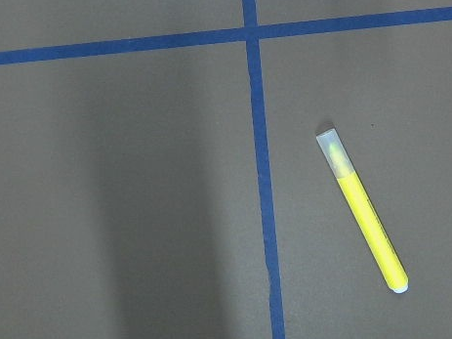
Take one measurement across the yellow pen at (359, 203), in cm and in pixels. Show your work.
Actual size ≈ 13.6 cm
Edges: (324, 132), (403, 291)
Size in pixels = sqrt((403 - 324)^2 + (291 - 132)^2) = 178 px
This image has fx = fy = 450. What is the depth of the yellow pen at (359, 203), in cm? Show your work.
Depth = focal length * actual size / size in pixels = 450 * 13.6 / 178 = 34.4 cm
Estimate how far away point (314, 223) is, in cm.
35.3
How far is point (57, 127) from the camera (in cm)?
35.4
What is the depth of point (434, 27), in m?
0.342
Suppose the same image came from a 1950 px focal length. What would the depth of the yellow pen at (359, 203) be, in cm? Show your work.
Depth = focal length * actual size / size in pixels = 1950 * 13.6 / 178 = 149.0 cm
